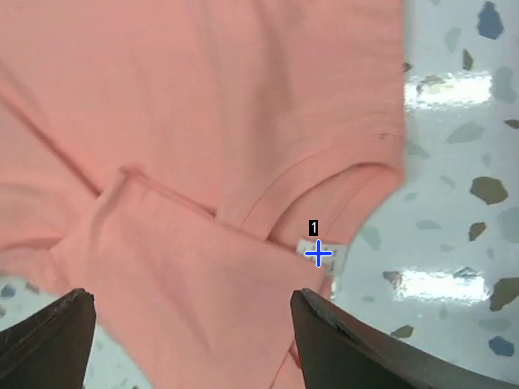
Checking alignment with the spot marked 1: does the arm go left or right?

right

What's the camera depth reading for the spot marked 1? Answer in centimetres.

approx. 31.5 centimeters

